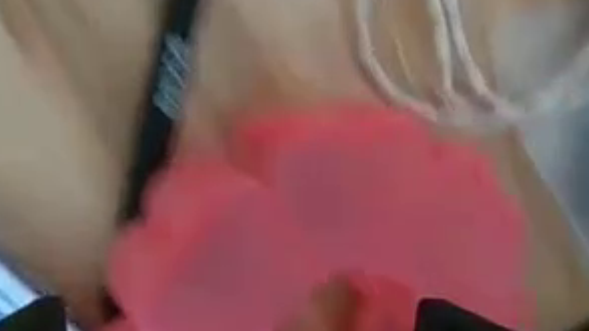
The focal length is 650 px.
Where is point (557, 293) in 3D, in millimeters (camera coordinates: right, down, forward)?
(86, 43, 228)

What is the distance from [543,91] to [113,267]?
0.446ft

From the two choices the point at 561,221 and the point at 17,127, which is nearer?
the point at 17,127

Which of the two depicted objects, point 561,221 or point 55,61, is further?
point 561,221

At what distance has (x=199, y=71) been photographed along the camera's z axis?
17.4 centimetres

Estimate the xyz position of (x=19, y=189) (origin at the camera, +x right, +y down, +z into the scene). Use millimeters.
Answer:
(-74, 6, 165)

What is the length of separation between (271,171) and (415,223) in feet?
0.137

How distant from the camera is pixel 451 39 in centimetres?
19.5

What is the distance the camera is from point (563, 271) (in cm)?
22.7

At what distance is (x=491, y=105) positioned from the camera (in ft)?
0.670

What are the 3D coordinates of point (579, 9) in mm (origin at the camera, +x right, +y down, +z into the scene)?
(80, -44, 205)

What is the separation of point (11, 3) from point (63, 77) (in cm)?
2.2

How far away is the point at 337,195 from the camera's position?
0.158 metres

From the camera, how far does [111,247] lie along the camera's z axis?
0.580 ft

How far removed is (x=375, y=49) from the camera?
18.9cm

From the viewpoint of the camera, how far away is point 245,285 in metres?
0.152

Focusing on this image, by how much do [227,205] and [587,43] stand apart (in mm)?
124

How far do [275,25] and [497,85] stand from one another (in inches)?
2.74

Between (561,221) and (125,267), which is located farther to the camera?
(561,221)

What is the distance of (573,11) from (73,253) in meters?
0.159

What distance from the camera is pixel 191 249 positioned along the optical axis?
14.6 centimetres
